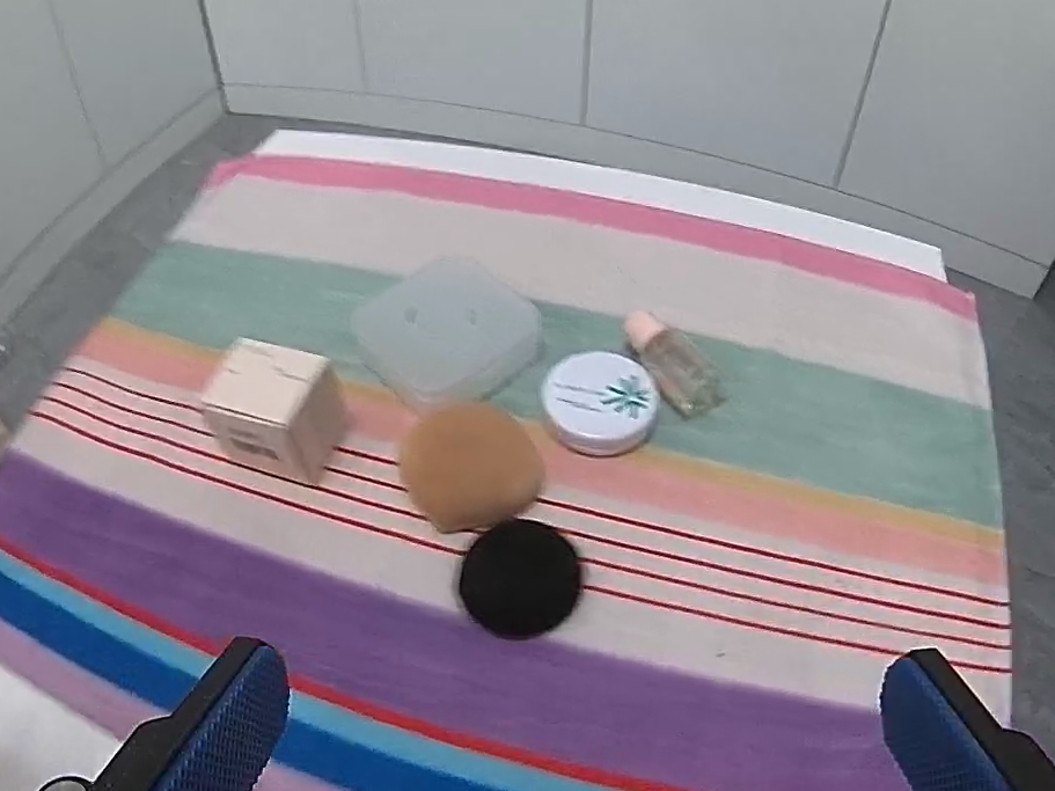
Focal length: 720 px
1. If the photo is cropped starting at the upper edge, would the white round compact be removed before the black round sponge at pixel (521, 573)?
yes
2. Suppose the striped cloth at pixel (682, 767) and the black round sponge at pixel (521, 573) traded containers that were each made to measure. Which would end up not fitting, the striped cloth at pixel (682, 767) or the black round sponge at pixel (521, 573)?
the striped cloth
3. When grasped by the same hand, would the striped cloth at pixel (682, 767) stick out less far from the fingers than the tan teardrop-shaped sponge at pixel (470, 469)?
no
